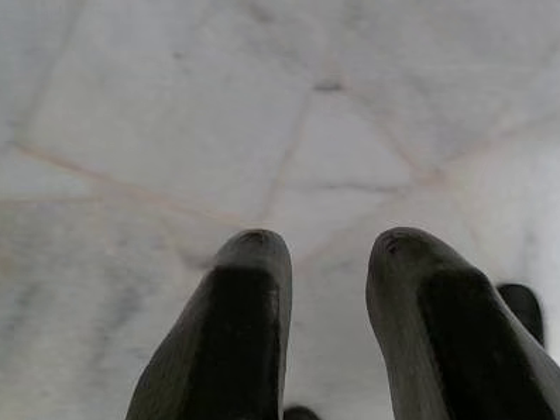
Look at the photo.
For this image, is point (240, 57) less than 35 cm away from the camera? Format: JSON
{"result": false}
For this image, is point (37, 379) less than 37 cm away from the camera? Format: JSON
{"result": false}
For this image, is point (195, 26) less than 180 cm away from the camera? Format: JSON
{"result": true}
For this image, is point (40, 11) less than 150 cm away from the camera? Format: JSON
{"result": true}
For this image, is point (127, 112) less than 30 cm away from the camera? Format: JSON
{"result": false}
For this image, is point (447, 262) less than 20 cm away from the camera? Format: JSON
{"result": true}
